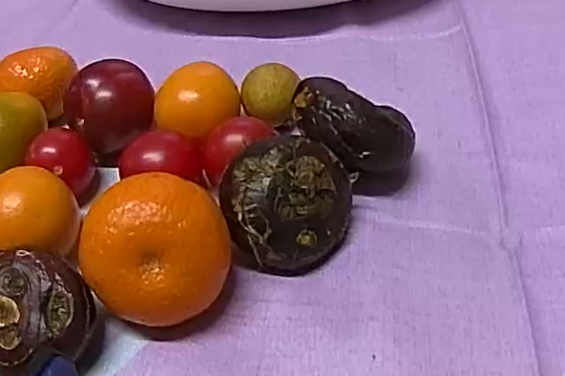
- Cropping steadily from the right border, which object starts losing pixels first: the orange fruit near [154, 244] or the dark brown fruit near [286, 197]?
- the dark brown fruit
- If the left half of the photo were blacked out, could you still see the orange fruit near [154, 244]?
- no
